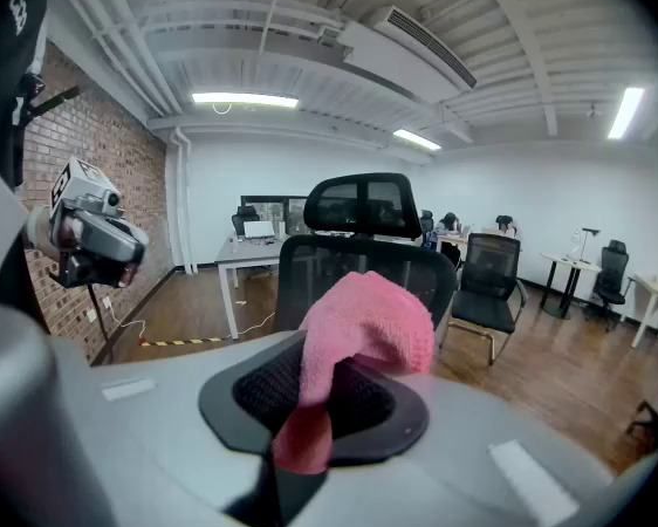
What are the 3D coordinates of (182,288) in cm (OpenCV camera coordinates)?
(-207.6, 39.7, 204.9)

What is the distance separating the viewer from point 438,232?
266.6cm

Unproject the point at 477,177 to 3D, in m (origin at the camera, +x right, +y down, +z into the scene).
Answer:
(2.995, -1.647, 2.720)

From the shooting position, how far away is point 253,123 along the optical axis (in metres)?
2.030

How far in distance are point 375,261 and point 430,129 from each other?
12.231ft

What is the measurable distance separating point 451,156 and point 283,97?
3725 millimetres

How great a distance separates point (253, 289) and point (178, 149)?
2.571 meters

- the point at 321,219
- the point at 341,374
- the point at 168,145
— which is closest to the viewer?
the point at 341,374

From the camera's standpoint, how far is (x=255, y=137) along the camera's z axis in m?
2.490

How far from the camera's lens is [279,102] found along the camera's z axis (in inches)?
56.83

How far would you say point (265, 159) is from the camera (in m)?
2.696

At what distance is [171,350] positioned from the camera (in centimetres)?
107.6

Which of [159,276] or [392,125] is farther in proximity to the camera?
[392,125]

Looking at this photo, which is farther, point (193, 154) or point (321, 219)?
point (193, 154)

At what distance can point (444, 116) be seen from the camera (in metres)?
1.991

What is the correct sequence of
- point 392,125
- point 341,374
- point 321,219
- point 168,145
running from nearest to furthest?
point 341,374 → point 321,219 → point 168,145 → point 392,125

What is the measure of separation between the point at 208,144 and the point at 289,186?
5.341 ft

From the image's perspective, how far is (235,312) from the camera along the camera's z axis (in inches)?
68.53

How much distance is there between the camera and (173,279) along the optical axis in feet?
7.446

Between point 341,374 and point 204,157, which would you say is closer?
point 341,374

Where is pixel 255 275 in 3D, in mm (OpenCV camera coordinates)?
(-1164, 208, 2680)

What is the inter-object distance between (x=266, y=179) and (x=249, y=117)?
3.552 feet

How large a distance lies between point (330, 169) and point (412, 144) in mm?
1971
